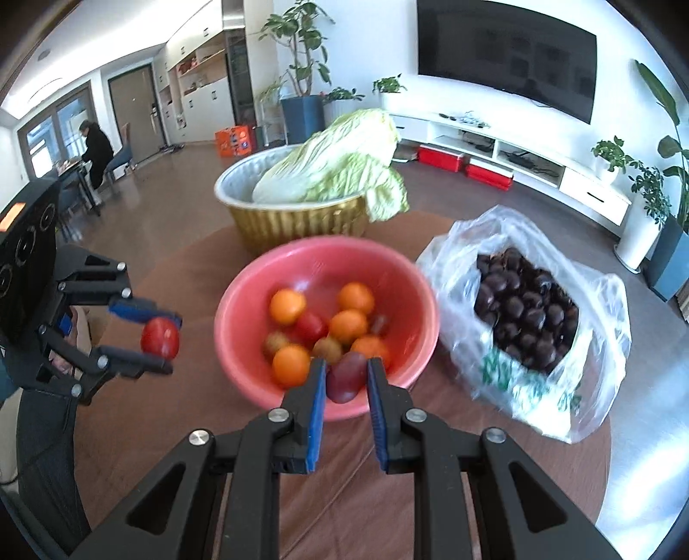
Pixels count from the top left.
Prompt: Is it the case that point (x=408, y=99) is closer to the camera than the small dark red fruit at (x=344, y=376)?
A: Yes
B: No
Response: B: No

Prompt: Which one's further back, the gold basin at (x=297, y=224) or point (x=286, y=439)?
A: point (x=286, y=439)
B: the gold basin at (x=297, y=224)
Response: B: the gold basin at (x=297, y=224)

Prompt: I need to know which of point (x=185, y=135) and the napa cabbage at (x=339, y=159) is farther from the camera.
A: the napa cabbage at (x=339, y=159)
B: point (x=185, y=135)
Response: B: point (x=185, y=135)

Prompt: Guess how far point (x=192, y=226) is from the lens.
A: 146 centimetres
B: 93 centimetres
C: 60 centimetres
Response: A: 146 centimetres

Prompt: please estimate depth for point (x=367, y=516)
A: 35 centimetres
B: 10 centimetres
C: 23 centimetres
D: 15 centimetres
Response: D: 15 centimetres

